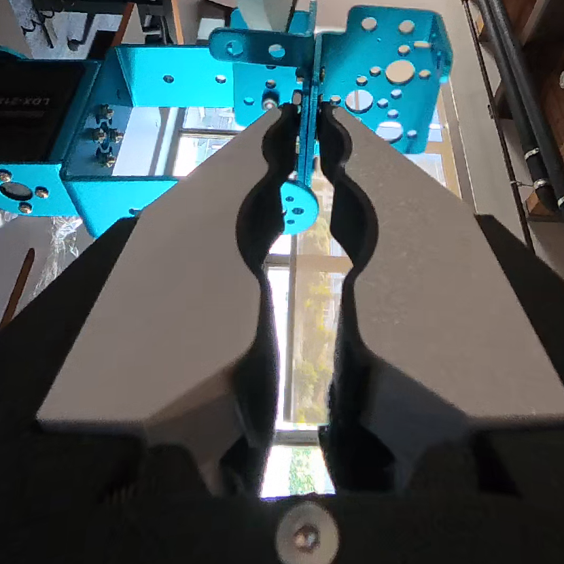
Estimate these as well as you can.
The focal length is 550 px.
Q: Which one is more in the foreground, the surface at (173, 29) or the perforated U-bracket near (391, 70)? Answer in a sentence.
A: The perforated U-bracket near (391, 70) is nearer.
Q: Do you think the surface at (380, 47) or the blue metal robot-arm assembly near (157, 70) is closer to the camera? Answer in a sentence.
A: That would be the surface at (380, 47).
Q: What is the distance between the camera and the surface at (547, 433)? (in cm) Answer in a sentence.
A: It's roughly 6.7 cm from the lens.
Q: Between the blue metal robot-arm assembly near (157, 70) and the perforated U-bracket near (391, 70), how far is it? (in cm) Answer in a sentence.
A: It's about 7.4 cm.
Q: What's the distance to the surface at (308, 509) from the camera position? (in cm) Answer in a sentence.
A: I'd say 5.9 cm.
